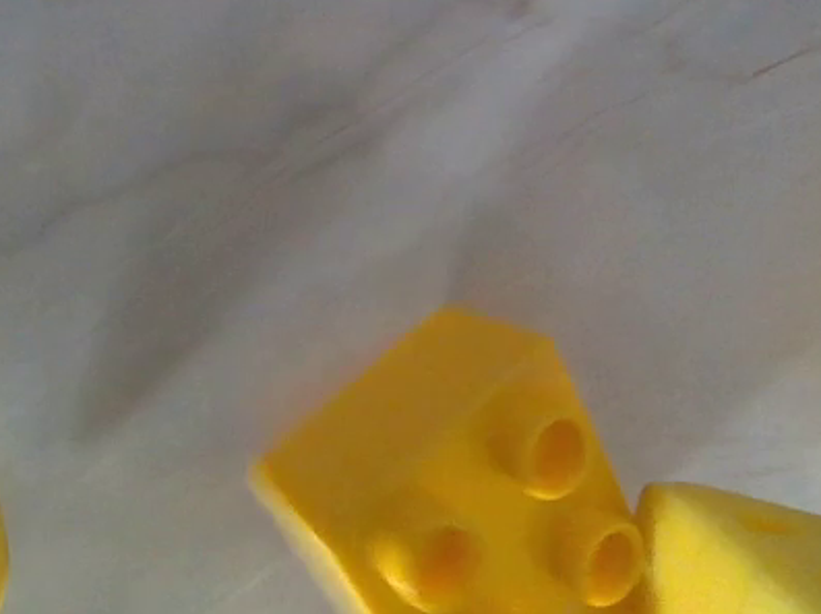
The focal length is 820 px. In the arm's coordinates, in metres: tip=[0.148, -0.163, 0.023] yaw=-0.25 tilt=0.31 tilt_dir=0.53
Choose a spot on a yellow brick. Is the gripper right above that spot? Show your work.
Yellow brick: at (458, 517)
Spot straight below the gripper: (317, 526)
Offset right in the image ≈ 0.010 m
Offset up in the image ≈ 0.010 m
Image right, in the arm's axes = (cos(yaw), sin(yaw)) = (cos(-0.25), sin(-0.25)) = (0.969, -0.247)
Image up, in the arm's axes = (-sin(yaw), cos(yaw)) = (0.247, 0.969)
Move = offset right * image right + offset up * image up = 0.010 * (0.969, -0.247) + 0.010 * (0.247, 0.969) = (0.012, 0.007) m
Goal = tip + move = (0.148, -0.163) + (0.012, 0.007) = (0.160, -0.156) m
Distance to move = sqrt(0.012^2 + 0.007^2) = 0.014 m
Lined up (within 0.02 m)? 0.014 < 0.02, so yes
